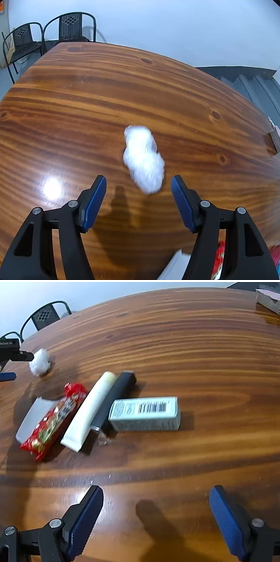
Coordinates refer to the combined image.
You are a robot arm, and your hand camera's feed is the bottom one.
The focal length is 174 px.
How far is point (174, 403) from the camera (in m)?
0.15
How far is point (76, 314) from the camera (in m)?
0.44
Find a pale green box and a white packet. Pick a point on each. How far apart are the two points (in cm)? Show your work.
Pale green box: at (145, 413), depth ≈ 15.6 cm
White packet: at (31, 419), depth ≈ 19.9 cm
Offset across the image ≈ 16.8 cm
Depth offset = 19.9 - 15.6 = 4.3 cm
Distance = √(offset across the image² + depth offset²) = √(16.8² + 4.3²) = 17.3 cm
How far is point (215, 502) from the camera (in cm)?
10.7
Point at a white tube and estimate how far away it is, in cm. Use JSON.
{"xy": [90, 412], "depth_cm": 17.9}
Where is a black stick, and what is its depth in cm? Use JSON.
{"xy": [115, 393], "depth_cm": 18.2}
